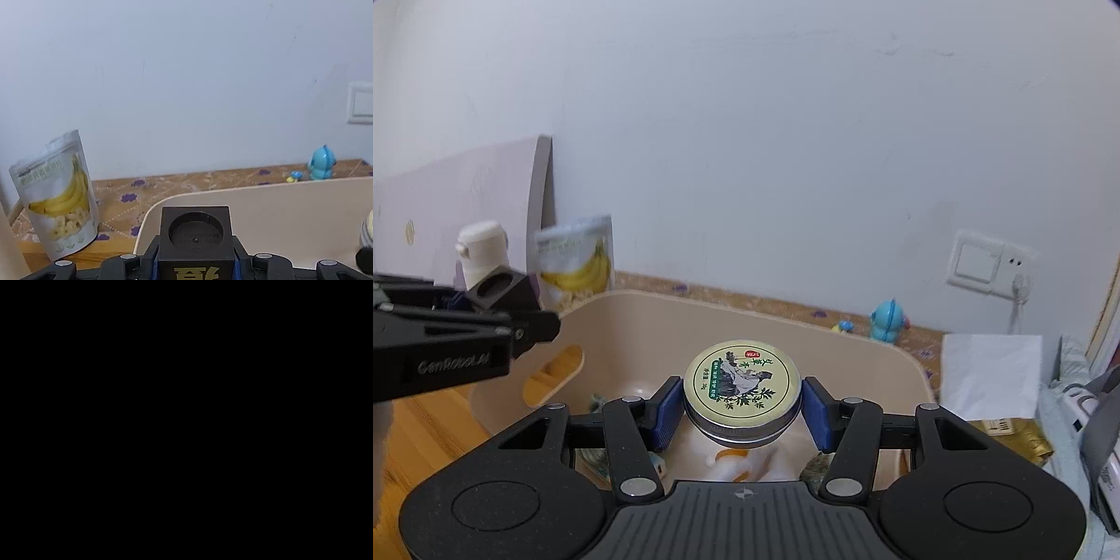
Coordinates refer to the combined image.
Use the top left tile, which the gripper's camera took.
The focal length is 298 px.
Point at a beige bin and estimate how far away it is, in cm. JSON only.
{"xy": [277, 198], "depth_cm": 29.8}
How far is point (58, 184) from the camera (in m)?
0.36
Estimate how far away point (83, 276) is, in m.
0.09
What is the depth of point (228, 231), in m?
0.12
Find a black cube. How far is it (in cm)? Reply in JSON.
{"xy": [196, 261], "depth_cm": 11.2}
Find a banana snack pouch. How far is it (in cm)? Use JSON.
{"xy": [58, 198], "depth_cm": 36.2}
